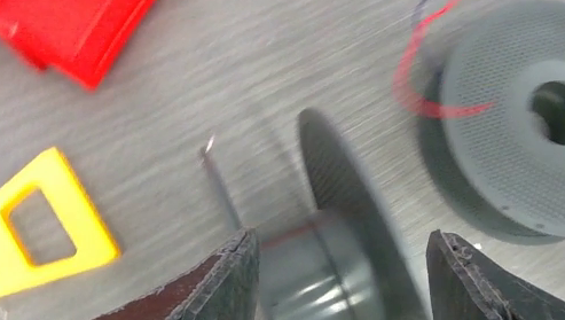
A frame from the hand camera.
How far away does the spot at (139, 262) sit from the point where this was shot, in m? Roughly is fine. about 0.40 m
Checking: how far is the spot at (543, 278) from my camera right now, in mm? about 395 mm
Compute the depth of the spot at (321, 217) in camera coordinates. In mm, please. about 284 mm
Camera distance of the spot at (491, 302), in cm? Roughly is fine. about 8 cm
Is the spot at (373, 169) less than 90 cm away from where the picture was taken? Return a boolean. true
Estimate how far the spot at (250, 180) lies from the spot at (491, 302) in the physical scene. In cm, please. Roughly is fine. about 34 cm
